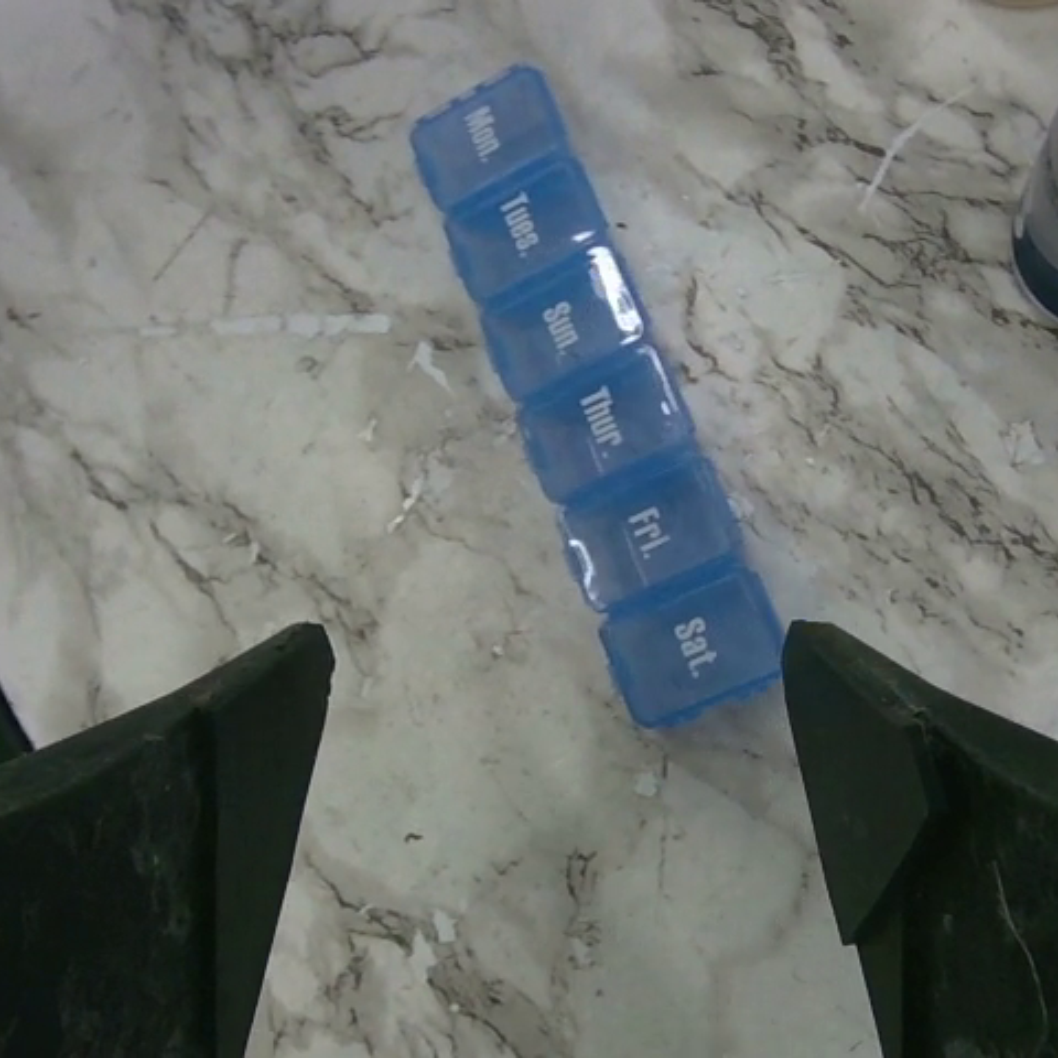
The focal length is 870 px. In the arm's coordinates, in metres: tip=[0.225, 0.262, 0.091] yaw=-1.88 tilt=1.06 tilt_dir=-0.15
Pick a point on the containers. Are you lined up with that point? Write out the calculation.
Containers: pixel (596, 419)
Going straight down, the gripper lands at: (625, 647)
Gap right in the picture ≈ -0.007 m
Gap up in the picture ≈ 0.054 m
Picture right, in the arm's axes = (cos(yaw), sin(yaw)) = (cos(-1.88), sin(-1.88)) = (-0.304, -0.953)
Picture up, in the arm's axes = (-sin(yaw), cos(yaw)) = (0.953, -0.304)
Move = gap right × picture right + gap up × picture up = -0.007 × (-0.304, -0.953) + 0.054 × (0.953, -0.304) = (0.054, -0.010) m
Goal = tip + move = (0.225, 0.262) + (0.054, -0.010) = (0.279, 0.252) m
Length of the move = √(0.054² + (-0.010)²) = 0.055 m
Lined up (within 0.02 m)? 0.055 ≥ 0.02, so no
